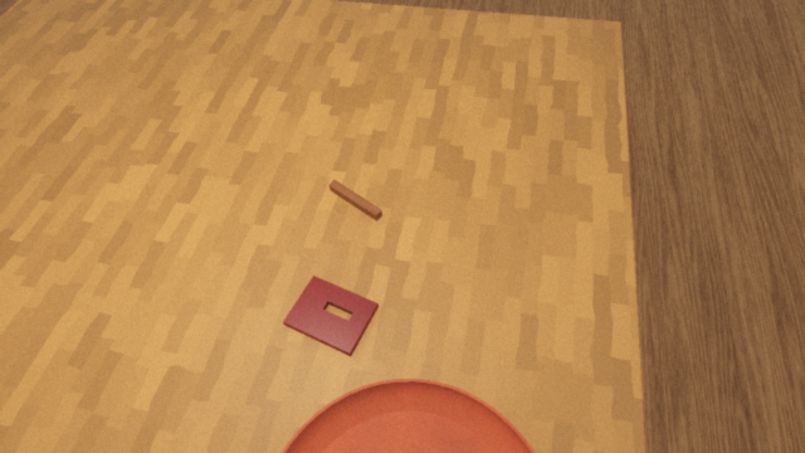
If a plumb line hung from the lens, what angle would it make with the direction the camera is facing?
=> 35°.
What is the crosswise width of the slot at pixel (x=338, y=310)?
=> 10 mm.
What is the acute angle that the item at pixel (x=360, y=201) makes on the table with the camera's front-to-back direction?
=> 47°.
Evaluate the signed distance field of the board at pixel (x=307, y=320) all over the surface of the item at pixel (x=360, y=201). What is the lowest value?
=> 102 mm.
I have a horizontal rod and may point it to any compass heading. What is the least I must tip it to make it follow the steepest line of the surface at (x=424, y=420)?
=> 0°.
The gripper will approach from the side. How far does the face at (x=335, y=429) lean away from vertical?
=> 64°.
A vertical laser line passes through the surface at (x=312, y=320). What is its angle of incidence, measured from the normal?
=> 0°.
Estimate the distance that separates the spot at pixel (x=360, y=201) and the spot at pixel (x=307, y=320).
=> 164 mm.
